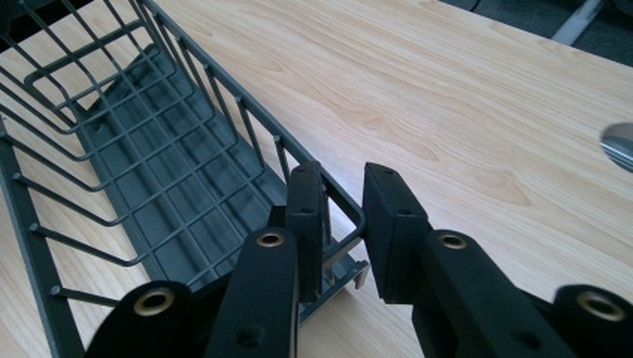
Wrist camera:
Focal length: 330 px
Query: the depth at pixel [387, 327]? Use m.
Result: 0.189 m
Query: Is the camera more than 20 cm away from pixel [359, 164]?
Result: yep
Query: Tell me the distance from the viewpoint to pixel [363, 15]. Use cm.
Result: 33.7 cm
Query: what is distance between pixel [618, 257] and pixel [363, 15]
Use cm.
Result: 29.3 cm
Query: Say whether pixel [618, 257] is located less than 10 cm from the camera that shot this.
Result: nope
